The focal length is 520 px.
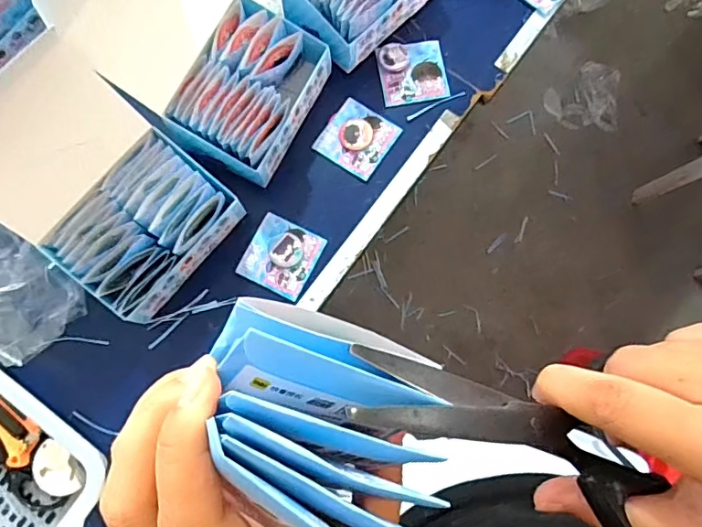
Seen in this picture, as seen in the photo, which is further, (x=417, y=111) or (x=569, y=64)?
(x=569, y=64)

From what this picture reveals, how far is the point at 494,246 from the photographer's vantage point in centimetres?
129.1

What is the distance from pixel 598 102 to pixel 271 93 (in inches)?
46.06

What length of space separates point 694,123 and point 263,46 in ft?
4.622

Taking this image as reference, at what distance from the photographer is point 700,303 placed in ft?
4.239

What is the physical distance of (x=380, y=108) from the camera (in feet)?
1.807

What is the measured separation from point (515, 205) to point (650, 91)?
61.9cm

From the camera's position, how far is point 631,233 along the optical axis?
51.69 inches

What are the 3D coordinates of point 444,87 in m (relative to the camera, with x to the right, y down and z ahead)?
(0.100, -0.187, 0.552)

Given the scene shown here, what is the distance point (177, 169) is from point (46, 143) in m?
0.104

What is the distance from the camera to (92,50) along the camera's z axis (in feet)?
1.393

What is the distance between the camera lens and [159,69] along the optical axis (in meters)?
0.467

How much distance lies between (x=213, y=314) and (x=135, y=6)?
0.283 metres

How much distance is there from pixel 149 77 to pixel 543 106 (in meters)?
1.165

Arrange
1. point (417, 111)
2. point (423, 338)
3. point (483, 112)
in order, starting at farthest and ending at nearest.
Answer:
point (483, 112) > point (423, 338) > point (417, 111)

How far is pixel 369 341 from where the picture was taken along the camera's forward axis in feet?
0.525

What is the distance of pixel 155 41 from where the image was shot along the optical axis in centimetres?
46.2

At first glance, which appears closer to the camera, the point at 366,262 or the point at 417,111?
the point at 417,111

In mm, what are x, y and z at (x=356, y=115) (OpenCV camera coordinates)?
(5, -155, 545)

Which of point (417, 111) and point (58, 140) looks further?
point (417, 111)

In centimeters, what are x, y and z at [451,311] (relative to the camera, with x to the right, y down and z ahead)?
(24.2, 11.6, 125.5)

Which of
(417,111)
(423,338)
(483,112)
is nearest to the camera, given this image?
(417,111)

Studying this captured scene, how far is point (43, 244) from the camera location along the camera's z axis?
452mm
